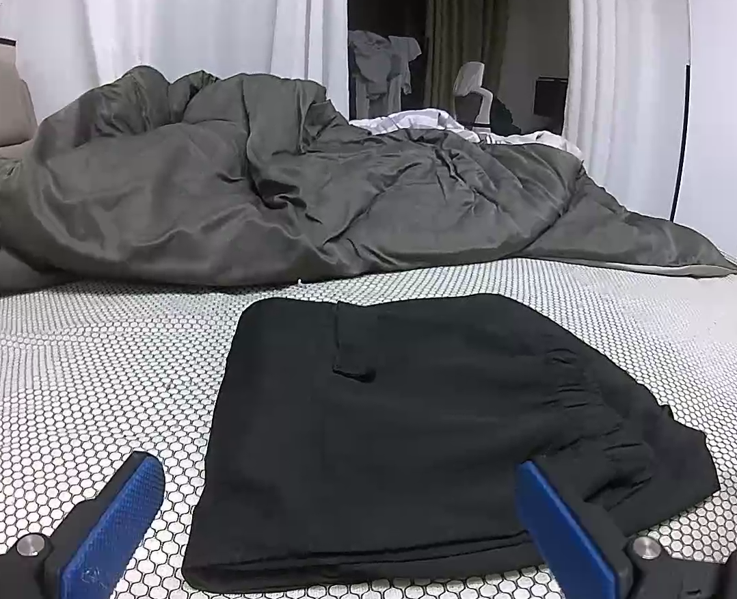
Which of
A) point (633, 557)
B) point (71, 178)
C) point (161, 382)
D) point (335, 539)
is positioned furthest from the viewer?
point (71, 178)

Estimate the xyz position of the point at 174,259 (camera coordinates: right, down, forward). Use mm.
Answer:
(-246, -55, 499)

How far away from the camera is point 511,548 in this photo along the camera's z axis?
0.178 metres

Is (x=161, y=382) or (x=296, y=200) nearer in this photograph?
(x=161, y=382)

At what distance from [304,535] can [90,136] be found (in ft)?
2.449

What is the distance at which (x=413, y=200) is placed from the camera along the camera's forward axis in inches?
25.37

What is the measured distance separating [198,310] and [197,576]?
0.356m

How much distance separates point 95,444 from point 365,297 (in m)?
0.344

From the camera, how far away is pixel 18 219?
45.9cm

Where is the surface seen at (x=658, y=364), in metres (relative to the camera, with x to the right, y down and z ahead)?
(0.333, 0.064, 0.396)

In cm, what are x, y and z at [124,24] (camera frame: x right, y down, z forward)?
(-93.6, -114.0, 121.7)

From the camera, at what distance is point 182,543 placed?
17.6cm

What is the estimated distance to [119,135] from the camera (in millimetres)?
637

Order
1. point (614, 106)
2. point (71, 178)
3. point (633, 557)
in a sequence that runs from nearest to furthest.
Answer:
point (633, 557) → point (71, 178) → point (614, 106)

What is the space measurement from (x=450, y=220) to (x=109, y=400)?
20.73 inches

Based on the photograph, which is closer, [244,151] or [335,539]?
[335,539]

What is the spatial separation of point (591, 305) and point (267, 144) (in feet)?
1.801

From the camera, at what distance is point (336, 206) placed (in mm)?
576

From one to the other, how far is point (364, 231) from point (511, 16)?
4.206 metres

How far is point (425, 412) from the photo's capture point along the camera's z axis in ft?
0.871

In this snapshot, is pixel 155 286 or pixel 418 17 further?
pixel 418 17

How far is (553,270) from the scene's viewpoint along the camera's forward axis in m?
0.643

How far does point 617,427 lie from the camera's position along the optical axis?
0.248m
